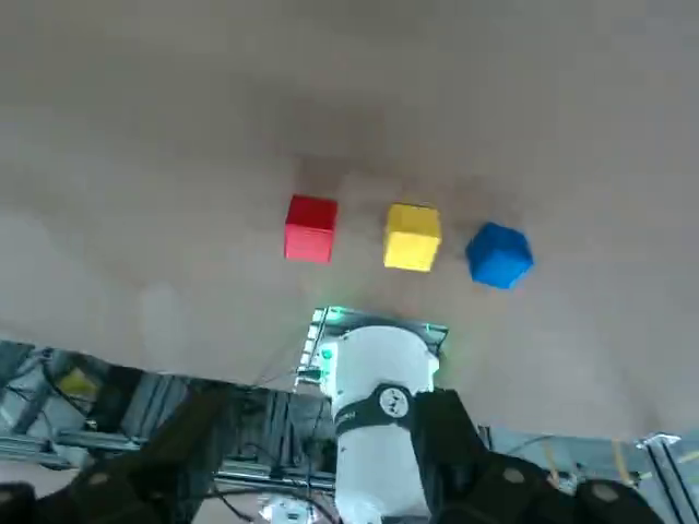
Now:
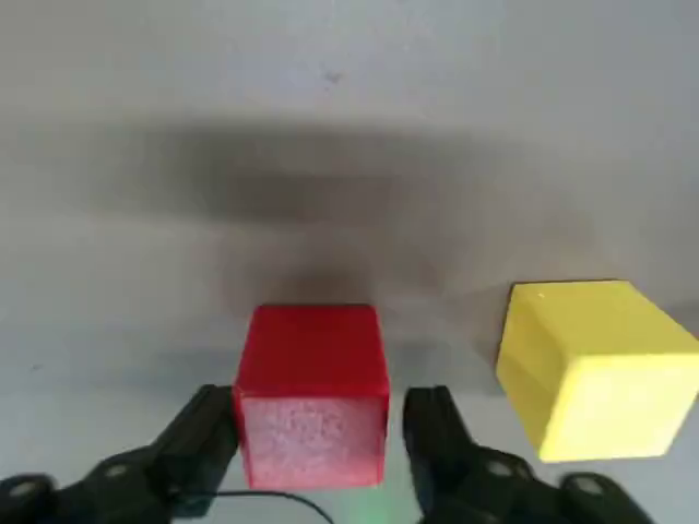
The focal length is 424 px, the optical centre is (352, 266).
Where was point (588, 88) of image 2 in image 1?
[421, 140]
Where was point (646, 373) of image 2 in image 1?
[416, 240]
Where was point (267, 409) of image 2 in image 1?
[295, 229]
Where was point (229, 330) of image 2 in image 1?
[281, 200]
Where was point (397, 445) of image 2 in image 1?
[340, 257]
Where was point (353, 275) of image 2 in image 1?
[330, 188]
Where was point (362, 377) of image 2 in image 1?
[325, 224]
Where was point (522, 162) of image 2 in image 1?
[397, 160]
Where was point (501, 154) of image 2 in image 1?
[389, 156]
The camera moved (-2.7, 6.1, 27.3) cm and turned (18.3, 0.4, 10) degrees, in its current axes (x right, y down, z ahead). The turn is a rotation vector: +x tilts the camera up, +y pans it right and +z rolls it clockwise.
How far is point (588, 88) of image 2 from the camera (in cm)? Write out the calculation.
Same point in image 1: (421, 140)
Lens distortion: small
Without the rotation = (421, 140) rotated by (-18.3, -0.4, -10) degrees = (405, 269)
Disparity in x = 405 − 588 = -183 px
Pixels from centre = 405 − 352 = 53 px
Depth = (focal length × move right − pixels from centre × move ahead) / disparity = (424 × (-2.7) − 53 × 27.3) / (-183) = (-1144.8 − 1446.9) / (-183) = -2591.7 / (-183) = 14.2 cm
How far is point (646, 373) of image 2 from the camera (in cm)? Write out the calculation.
Same point in image 1: (416, 240)
Lens distortion: small
Without the rotation = (416, 240) rotated by (-18.3, -0.4, -10) degrees = (421, 366)
Disparity in x = 421 − 646 = -225 px
Pixels from centre = 421 − 352 = 69 px
Depth = (focal length × move right − pixels from centre × move ahead) / disparity = (424 × (-2.7) − 69 × 27.3) / (-225) = (-1144.8 − 1883.7) / (-225) = -3028.5 / (-225) = 13.5 cm
